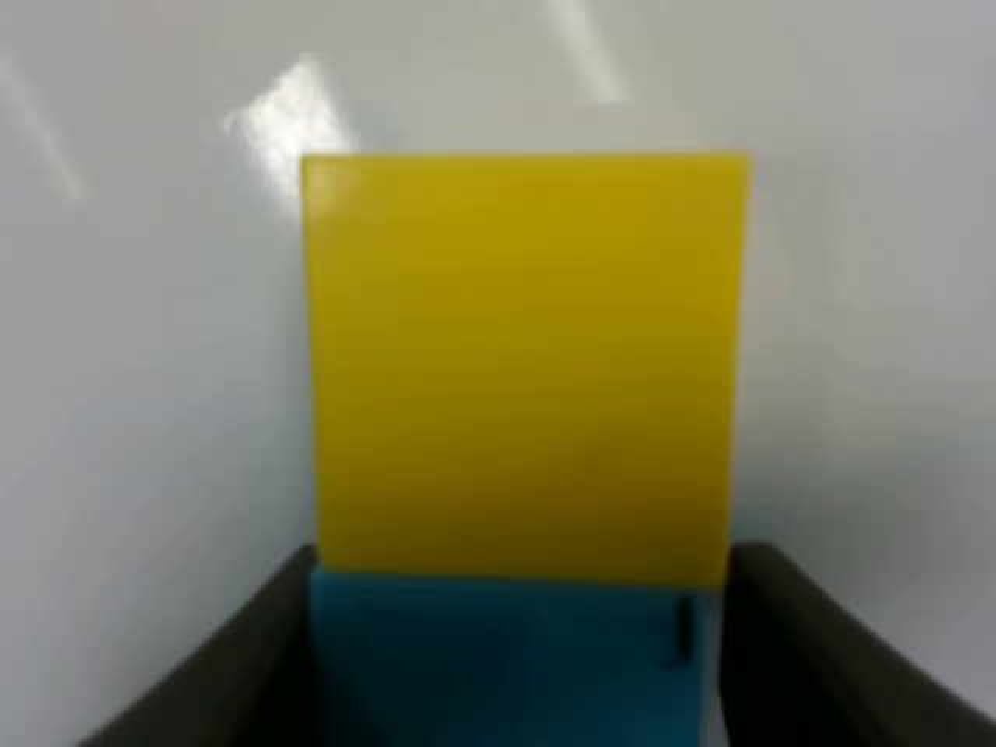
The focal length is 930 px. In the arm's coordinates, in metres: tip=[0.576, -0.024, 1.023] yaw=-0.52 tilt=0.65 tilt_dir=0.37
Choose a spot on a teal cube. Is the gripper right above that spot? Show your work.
Teal cube: at (498, 645)
Going straight down, the gripper lands at: (531, 620)
Offset right in the image ≈ -0.013 m
Offset up in the image ≈ 0.001 m
Image right, in the arm's axes = (cos(yaw), sin(yaw)) = (cos(-0.52), sin(-0.52)) = (0.868, -0.497)
Image up, in the arm's axes = (-sin(yaw), cos(yaw)) = (0.497, 0.868)
Move = offset right × image right + offset up × image up = -0.013 × (0.868, -0.497) + 0.001 × (0.497, 0.868) = (-0.011, 0.007) m
New position = tip + move = (0.576, -0.024) + (-0.011, 0.007) = (0.565, -0.017) m
Length of the move = √((-0.011)² + 0.007²) = 0.013 m
Lined up (within 0.02 m)? 0.013 < 0.02, so yes
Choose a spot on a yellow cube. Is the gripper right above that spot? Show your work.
Yellow cube: at (522, 366)
Going straight down, the gripper lands at: (531, 620)
Offset right in the image ≈ -0.012 m
Offset up in the image ≈ 0.030 m
Image right, in the arm's axes = (cos(yaw), sin(yaw)) = (cos(-0.52), sin(-0.52)) = (0.868, -0.497)
Image up, in the arm's axes = (-sin(yaw), cos(yaw)) = (0.497, 0.868)
Move = offset right × image right + offset up × image up = -0.012 × (0.868, -0.497) + 0.030 × (0.497, 0.868) = (0.004, 0.032) m
New position = tip + move = (0.576, -0.024) + (0.004, 0.032) = (0.580, 0.008) m
Length of the move = √(0.004² + 0.032²) = 0.032 m
Lined up (within 0.02 m)? 0.032 ≥ 0.02, so no
